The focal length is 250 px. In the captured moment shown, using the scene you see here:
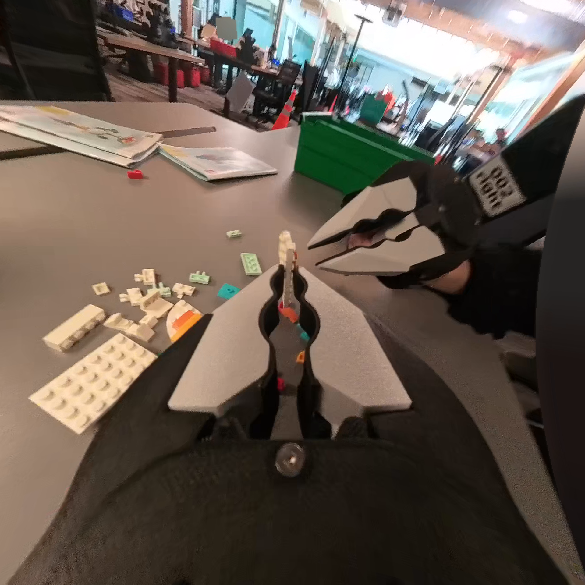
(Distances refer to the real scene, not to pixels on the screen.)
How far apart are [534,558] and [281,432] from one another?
0.129 metres

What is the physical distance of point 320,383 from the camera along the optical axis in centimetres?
7.0

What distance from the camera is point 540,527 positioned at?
15.6 cm

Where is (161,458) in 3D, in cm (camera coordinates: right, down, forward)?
(-2.9, 3.6, 5.4)

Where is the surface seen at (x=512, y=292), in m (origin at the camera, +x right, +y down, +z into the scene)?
(0.248, 0.001, 0.277)

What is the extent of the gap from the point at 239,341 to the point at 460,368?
0.811ft

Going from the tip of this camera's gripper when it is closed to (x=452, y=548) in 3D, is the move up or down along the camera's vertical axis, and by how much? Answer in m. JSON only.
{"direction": "down", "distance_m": 0.057}

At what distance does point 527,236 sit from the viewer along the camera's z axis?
70.4cm

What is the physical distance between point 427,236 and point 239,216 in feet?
0.765

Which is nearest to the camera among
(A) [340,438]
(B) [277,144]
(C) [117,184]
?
(A) [340,438]

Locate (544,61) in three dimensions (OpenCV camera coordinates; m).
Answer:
(4.630, -4.249, 4.512)

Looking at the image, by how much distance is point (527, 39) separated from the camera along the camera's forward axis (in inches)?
159.24

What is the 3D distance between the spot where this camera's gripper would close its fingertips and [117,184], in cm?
28.2

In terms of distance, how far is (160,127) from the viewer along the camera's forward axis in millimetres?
483

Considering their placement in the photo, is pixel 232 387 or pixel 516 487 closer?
pixel 232 387

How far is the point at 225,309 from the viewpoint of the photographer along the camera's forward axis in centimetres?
9.8

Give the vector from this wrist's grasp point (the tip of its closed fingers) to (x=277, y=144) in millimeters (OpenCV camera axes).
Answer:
(-40, -378, 502)

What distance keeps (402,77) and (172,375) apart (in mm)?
6373

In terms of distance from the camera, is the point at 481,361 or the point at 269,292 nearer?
the point at 269,292

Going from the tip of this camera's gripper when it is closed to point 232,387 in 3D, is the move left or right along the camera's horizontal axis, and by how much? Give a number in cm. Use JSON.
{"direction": "left", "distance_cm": 1.7}

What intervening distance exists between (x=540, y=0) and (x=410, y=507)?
672.6 cm

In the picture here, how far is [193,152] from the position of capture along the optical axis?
42.8cm

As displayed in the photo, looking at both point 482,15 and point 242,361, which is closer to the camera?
point 242,361

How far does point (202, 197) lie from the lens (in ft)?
1.100

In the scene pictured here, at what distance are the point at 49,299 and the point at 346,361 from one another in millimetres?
210

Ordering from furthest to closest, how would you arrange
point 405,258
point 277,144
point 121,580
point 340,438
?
point 277,144, point 405,258, point 340,438, point 121,580

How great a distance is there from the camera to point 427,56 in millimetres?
4576
